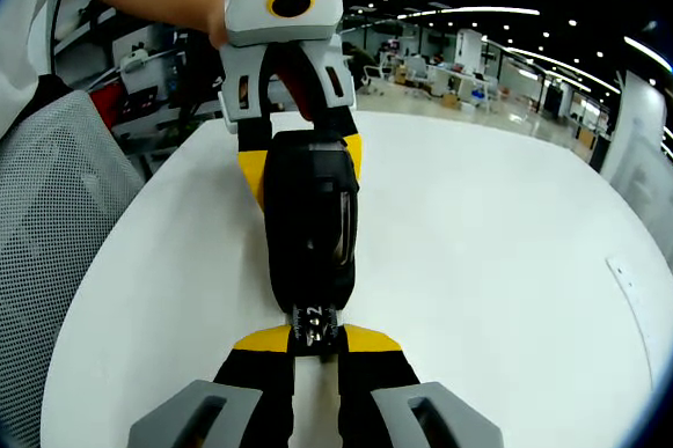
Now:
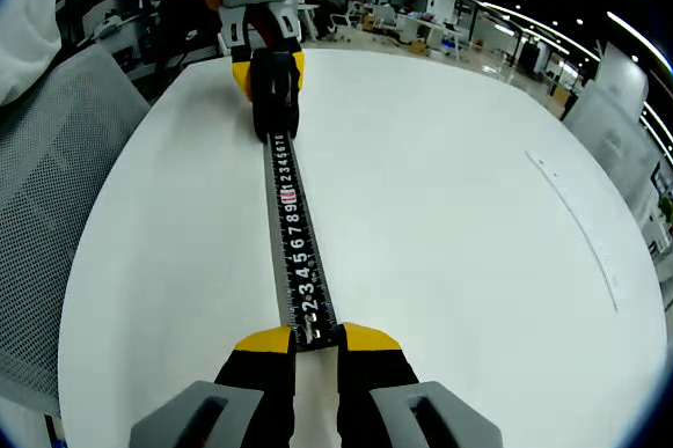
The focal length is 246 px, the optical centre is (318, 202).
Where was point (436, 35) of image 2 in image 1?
[466, 86]
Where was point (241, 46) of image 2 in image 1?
[255, 120]
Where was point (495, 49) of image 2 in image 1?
[520, 96]
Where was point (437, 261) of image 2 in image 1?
out of view
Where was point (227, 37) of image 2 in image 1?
[232, 100]
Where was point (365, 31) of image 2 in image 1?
[397, 84]
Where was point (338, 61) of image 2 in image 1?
[387, 131]
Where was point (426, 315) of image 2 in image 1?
out of view
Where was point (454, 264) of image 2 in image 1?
out of view
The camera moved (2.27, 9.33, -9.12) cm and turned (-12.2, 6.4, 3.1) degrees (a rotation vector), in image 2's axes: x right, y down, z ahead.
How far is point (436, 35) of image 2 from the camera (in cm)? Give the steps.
Same point in image 1: (466, 86)
Lens distortion: too large to triangulate
Depth by eye ≈ 321.9 cm
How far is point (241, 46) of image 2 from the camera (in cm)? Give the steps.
Same point in image 1: (255, 120)
Lens distortion: too large to triangulate
Depth by eye ≈ 24.9 cm
